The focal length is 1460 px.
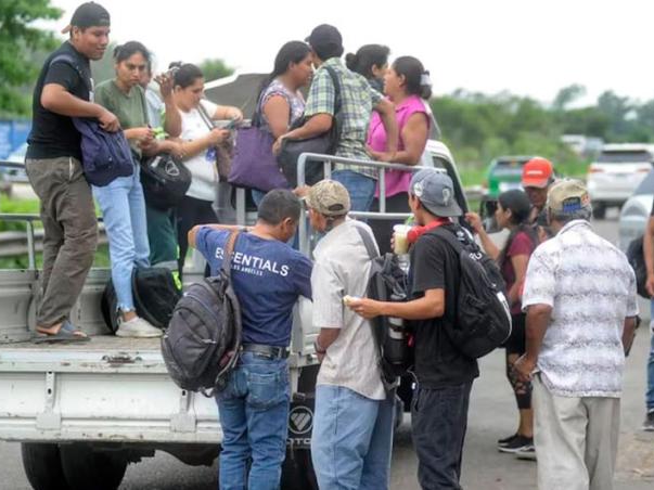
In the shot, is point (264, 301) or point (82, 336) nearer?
point (264, 301)

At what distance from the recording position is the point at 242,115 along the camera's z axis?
9.53 m

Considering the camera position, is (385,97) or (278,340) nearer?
(278,340)

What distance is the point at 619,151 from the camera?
40.0 m

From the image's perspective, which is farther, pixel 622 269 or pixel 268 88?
pixel 268 88

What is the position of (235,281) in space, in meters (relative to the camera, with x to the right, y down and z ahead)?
(-0.41, 0.16, 6.50)

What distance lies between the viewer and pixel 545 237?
9179mm

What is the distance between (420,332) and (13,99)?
1587 cm

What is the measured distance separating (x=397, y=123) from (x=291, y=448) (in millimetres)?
2487

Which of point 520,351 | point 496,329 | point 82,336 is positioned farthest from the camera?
point 520,351

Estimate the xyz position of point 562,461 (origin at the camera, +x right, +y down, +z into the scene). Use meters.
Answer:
(1.03, 0.95, 6.40)

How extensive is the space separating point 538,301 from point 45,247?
280cm

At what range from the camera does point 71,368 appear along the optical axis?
22.8 feet

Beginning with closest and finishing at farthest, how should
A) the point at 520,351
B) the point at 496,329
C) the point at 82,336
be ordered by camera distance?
the point at 496,329 < the point at 82,336 < the point at 520,351

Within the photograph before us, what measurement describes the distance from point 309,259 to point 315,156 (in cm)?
73

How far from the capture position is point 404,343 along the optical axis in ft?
20.6

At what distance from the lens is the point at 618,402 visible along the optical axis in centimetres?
652

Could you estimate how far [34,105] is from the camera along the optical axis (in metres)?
7.76

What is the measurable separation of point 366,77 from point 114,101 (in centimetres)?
177

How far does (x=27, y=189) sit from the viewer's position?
46593 millimetres

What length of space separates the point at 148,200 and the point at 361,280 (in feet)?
8.86

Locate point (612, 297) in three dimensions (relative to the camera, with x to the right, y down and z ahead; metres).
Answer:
(1.26, 0.23, 6.45)

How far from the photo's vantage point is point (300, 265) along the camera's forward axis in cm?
649
